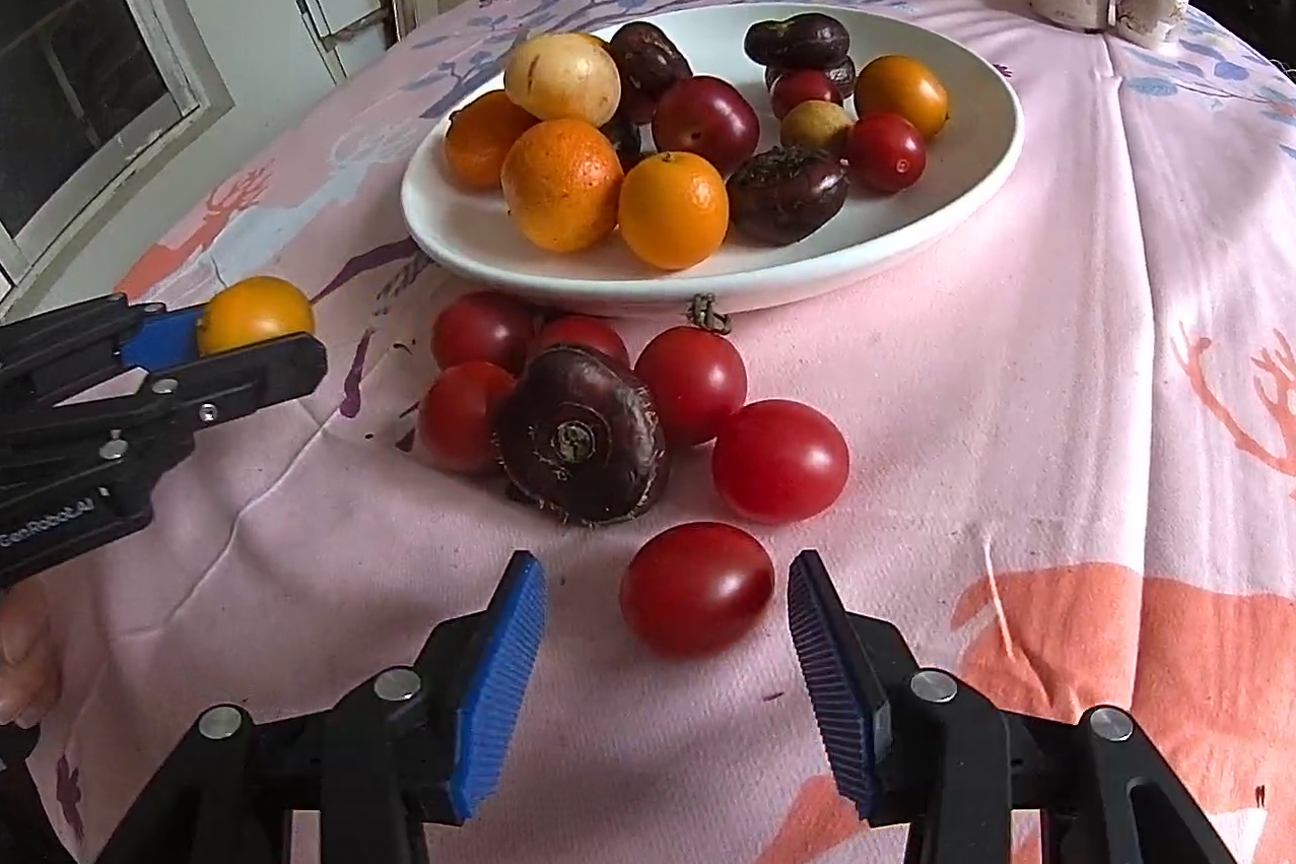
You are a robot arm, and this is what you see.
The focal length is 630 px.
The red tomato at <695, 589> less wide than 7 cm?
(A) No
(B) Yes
B
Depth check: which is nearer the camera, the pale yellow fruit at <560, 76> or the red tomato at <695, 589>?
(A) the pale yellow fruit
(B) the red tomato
B
